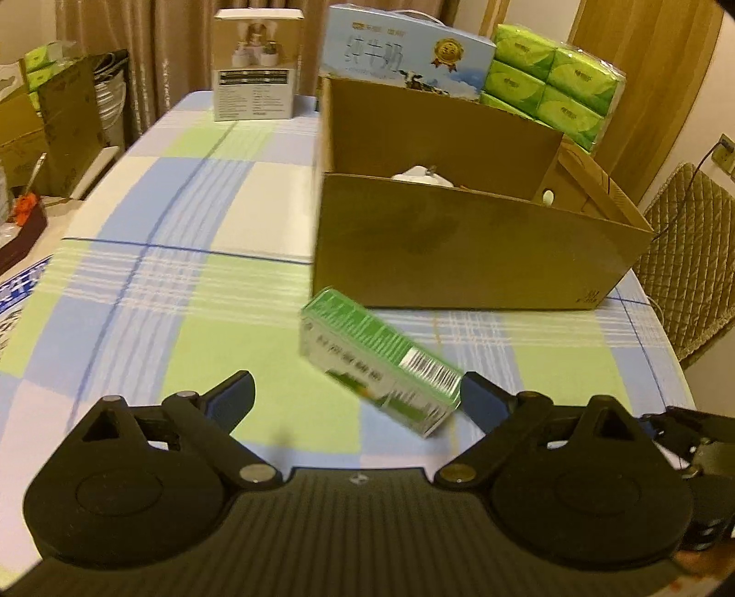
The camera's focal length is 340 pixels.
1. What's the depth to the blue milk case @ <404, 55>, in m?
The camera is 0.449 m from the blue milk case @ <404, 55>.
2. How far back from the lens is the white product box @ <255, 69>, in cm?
The white product box @ <255, 69> sits about 42.8 cm away.
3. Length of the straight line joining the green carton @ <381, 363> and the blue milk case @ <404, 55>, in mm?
roughly 490 mm
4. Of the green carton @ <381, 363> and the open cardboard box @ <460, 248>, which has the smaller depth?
The green carton.
